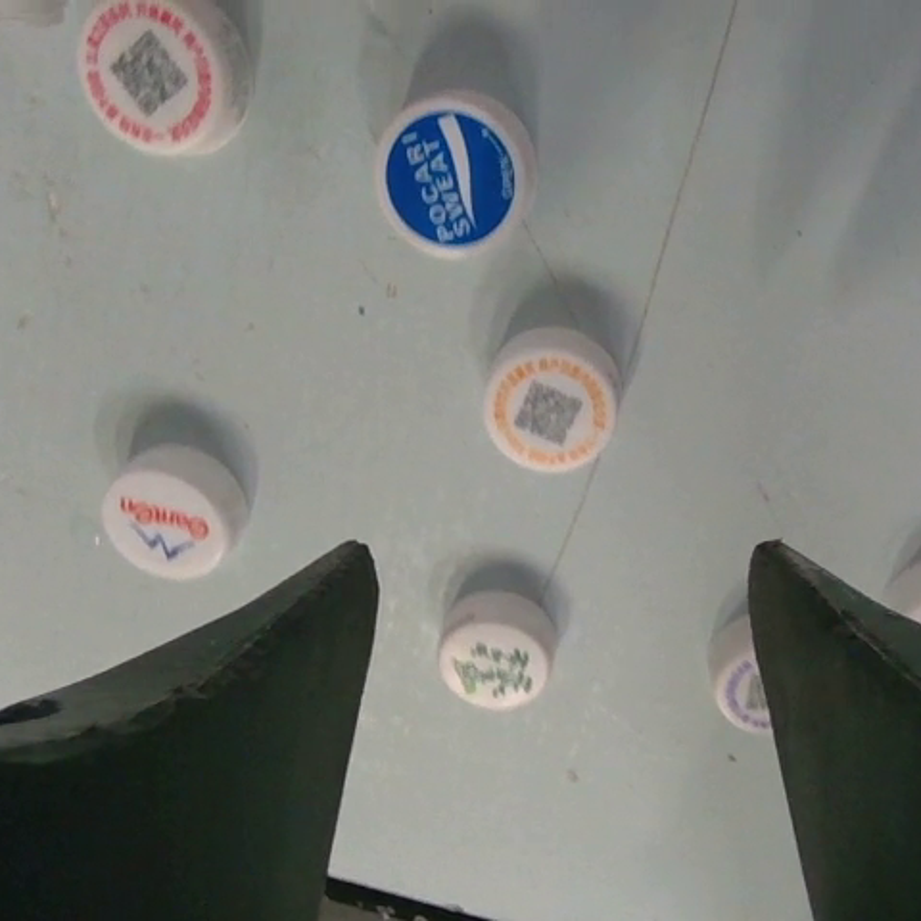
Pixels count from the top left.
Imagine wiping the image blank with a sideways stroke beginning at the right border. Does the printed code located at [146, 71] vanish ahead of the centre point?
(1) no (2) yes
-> (1) no
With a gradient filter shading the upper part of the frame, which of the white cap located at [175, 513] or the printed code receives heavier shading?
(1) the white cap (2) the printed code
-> (2) the printed code
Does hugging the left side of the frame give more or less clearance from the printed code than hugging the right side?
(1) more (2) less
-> (2) less
